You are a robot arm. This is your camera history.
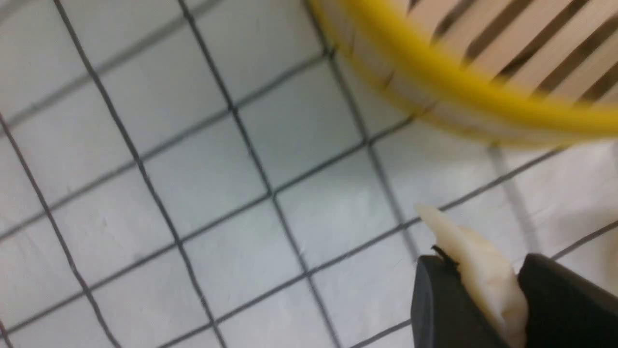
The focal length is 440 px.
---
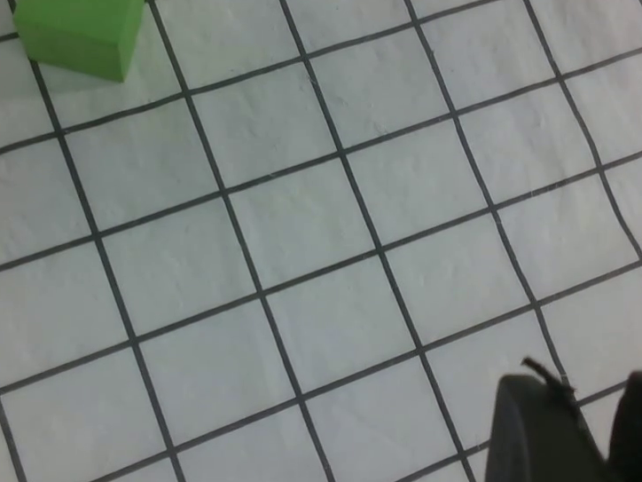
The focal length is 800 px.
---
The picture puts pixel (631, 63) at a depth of 0.34 metres.
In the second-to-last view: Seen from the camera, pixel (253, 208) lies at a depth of 0.20 metres.
